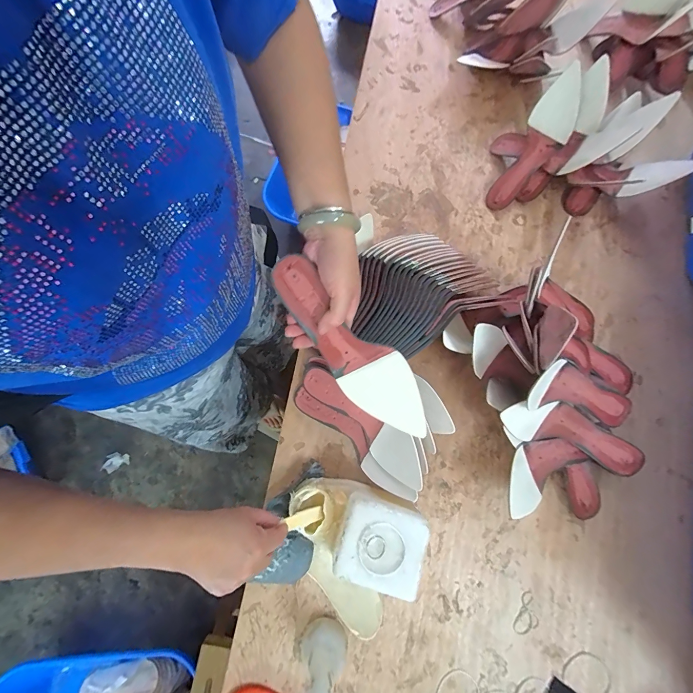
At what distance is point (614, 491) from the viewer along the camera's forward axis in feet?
1.896

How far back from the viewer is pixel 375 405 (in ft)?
1.393

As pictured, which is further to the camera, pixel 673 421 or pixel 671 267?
pixel 671 267

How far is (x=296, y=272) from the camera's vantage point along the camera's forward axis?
378 mm

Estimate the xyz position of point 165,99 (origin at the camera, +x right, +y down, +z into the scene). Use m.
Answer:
(-0.101, -0.139, 0.187)

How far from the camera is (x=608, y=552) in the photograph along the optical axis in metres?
0.559

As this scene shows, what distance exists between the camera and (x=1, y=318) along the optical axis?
0.168 meters

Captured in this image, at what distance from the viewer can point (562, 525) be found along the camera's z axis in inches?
22.49

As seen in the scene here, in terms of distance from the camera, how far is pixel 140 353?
285 mm

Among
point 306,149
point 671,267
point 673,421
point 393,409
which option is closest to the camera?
point 306,149

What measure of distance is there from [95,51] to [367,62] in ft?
2.895

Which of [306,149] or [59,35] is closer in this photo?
[59,35]

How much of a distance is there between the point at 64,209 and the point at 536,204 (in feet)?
2.706

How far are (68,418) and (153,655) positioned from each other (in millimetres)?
860

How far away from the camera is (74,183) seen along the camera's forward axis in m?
0.172

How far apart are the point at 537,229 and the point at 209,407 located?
2.502ft

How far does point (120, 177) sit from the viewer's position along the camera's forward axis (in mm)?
187

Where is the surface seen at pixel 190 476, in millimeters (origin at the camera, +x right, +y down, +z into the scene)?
(-590, 494, 1264)

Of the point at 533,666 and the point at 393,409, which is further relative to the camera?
the point at 533,666

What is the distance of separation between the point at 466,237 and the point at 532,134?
25.5 cm

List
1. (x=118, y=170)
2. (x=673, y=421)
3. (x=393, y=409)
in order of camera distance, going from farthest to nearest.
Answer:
(x=673, y=421), (x=393, y=409), (x=118, y=170)

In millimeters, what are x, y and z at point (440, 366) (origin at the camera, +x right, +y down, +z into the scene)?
(178, 37, 630)

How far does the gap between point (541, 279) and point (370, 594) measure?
0.555 meters
